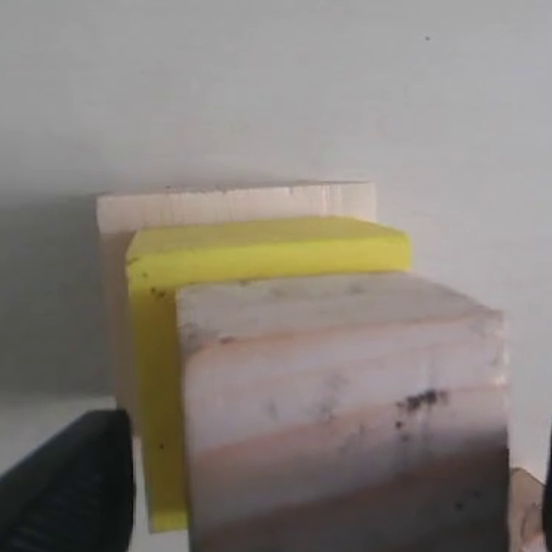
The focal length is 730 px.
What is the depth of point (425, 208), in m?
0.310
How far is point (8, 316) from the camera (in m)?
0.273
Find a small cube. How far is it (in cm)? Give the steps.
Pixel: (346, 395)
Opposite edges: (188, 469), (507, 450)
Size in the image = √((507 - 188)² + (469 - 450)²) = 320 px
Real size ≈ 5.1 cm
Depth = focal length × real size / size in the image = 730 × 5.1 / 320 = 11.6 cm
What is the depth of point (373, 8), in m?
0.294
